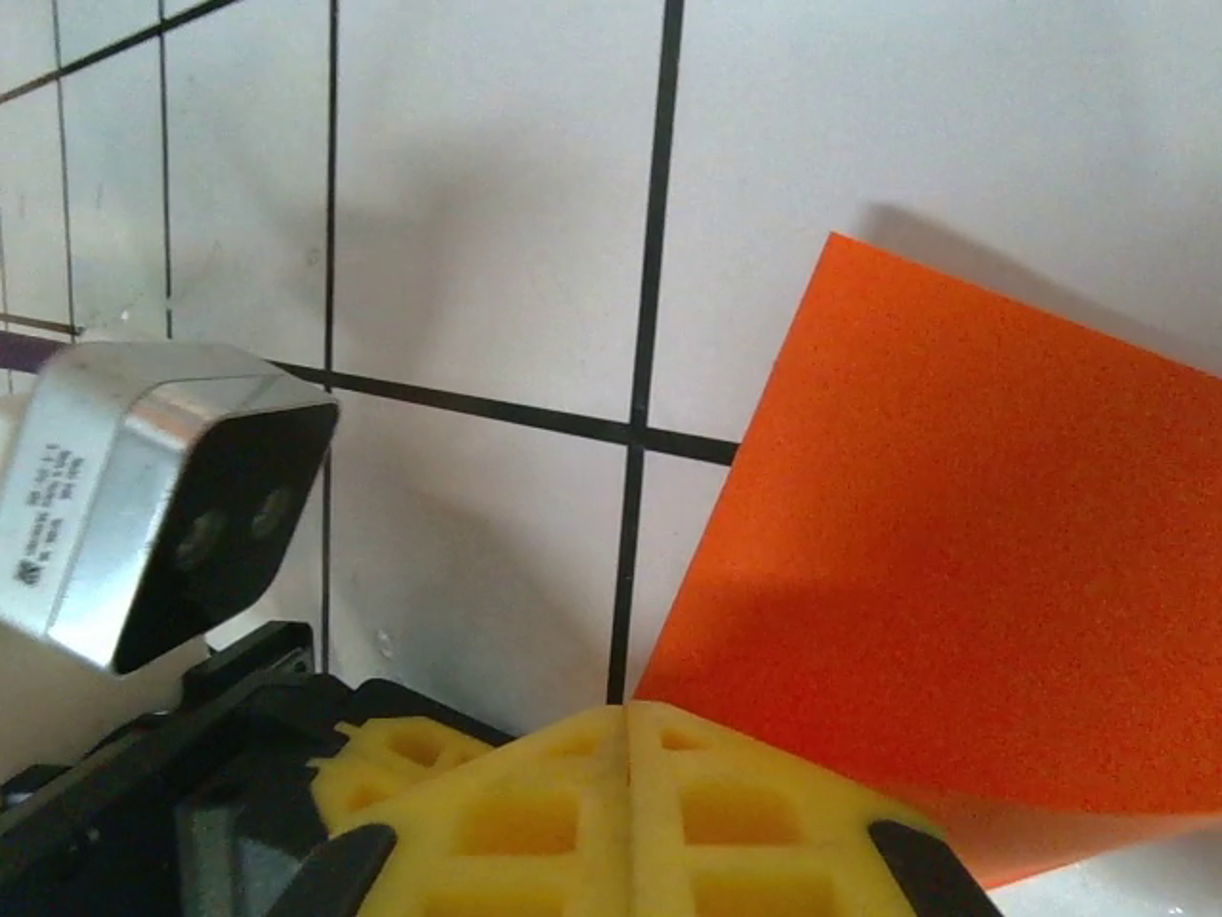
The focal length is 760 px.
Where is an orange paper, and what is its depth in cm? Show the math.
Location: (951, 591)
Edges: (916, 786), (1088, 330)
Size in pixels = sqrt((1088 - 916)**2 + (786 - 330)**2) = 487 px
True size ~ 6.3 cm
Depth = focal length * true size / size in pixels = 760 * 6.3 / 487 = 9.8 cm
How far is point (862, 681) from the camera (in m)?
0.11
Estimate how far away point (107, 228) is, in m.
0.28
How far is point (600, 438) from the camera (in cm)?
13.7
